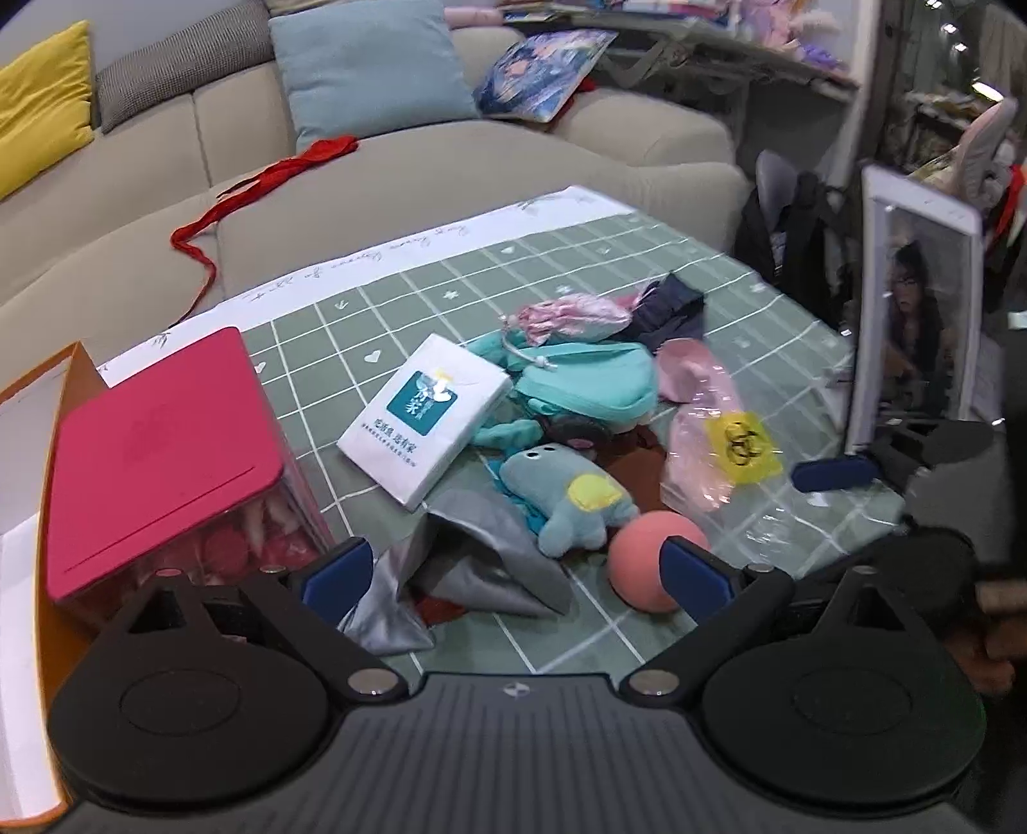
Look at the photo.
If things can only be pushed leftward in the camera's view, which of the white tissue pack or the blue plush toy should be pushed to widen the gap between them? the white tissue pack
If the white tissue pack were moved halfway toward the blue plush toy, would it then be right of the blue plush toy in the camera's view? no
